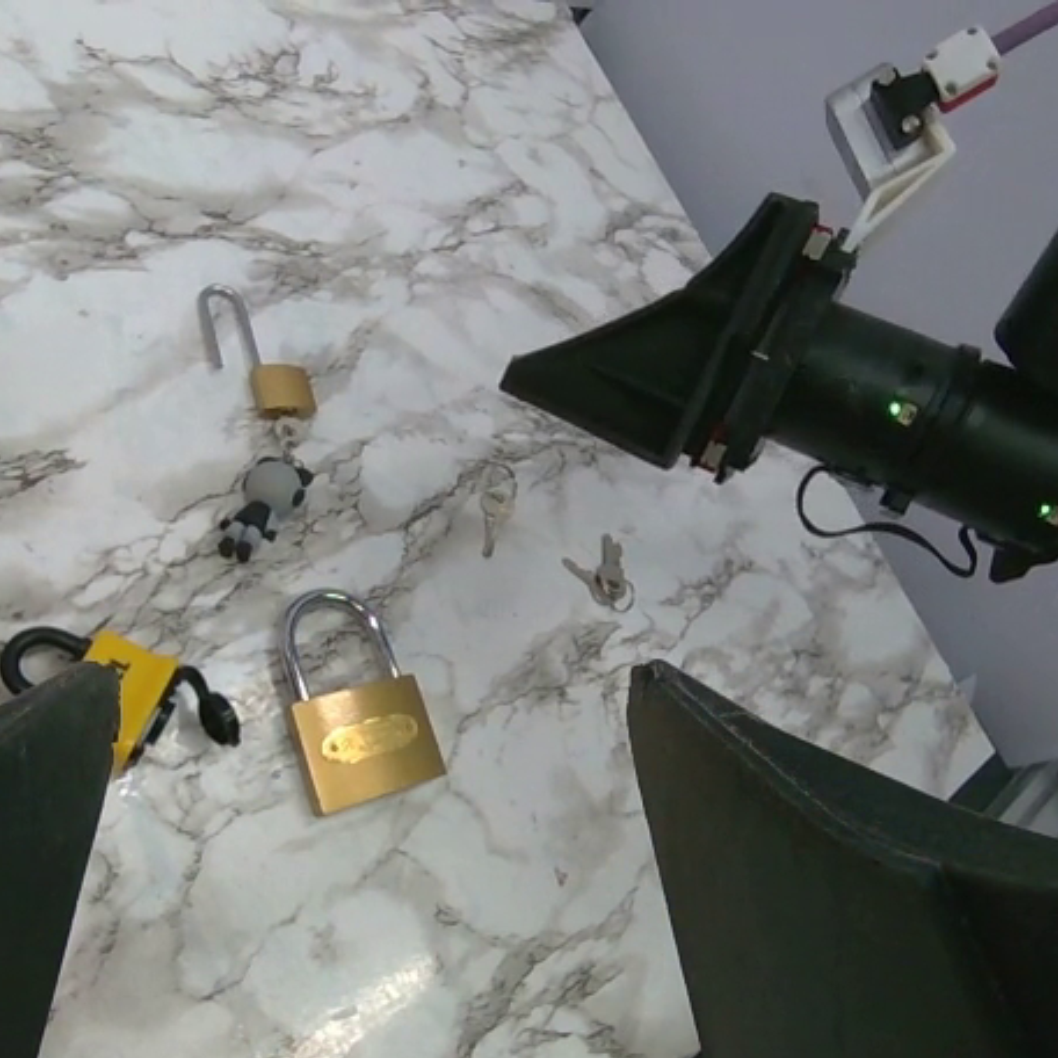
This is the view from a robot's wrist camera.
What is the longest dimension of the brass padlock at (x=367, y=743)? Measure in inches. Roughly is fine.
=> I make the brass padlock at (x=367, y=743) about 4 inches.
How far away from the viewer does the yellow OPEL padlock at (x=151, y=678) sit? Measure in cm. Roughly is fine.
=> Around 36 centimetres.
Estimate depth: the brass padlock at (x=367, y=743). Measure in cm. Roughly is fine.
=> It's 41 centimetres away.
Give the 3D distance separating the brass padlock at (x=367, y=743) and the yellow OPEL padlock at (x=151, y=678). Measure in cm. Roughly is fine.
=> approx 10 centimetres
